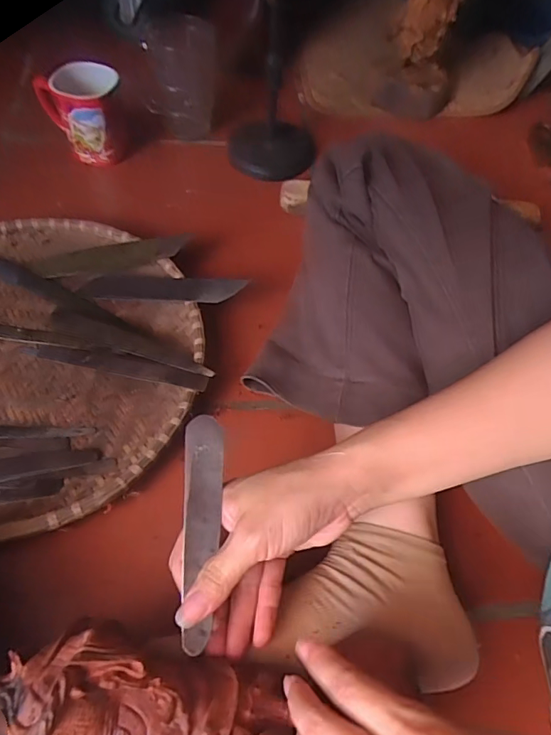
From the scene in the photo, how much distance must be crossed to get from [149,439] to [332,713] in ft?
0.868

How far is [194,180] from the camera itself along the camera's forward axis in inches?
24.52

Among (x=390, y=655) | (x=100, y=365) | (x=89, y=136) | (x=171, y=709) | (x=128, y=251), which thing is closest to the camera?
(x=171, y=709)

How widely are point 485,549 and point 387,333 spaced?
203mm

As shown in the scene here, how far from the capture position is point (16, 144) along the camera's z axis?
649 millimetres

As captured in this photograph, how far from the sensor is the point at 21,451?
0.413 meters

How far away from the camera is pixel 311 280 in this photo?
45.5cm

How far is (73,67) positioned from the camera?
59.6cm

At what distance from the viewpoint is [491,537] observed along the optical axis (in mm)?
407

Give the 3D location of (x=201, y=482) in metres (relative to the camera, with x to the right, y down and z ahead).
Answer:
(-0.045, 0.071, 0.292)

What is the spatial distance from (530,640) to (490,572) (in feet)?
0.176

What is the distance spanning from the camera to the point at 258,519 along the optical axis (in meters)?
0.263

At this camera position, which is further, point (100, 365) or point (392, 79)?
point (392, 79)

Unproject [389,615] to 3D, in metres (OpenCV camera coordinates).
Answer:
(0.076, 0.164, 0.313)

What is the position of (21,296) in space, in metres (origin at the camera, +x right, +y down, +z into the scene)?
(-0.268, -0.075, 0.506)

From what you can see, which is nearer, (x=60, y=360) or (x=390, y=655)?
(x=390, y=655)

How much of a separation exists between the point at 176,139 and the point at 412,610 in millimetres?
646

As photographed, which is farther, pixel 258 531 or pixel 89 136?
pixel 89 136

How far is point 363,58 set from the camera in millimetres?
760

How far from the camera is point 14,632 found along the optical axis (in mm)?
361

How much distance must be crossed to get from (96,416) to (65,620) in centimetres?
16.9

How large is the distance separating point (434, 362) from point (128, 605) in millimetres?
304

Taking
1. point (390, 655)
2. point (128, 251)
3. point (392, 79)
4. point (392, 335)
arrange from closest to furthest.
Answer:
1. point (390, 655)
2. point (392, 335)
3. point (128, 251)
4. point (392, 79)
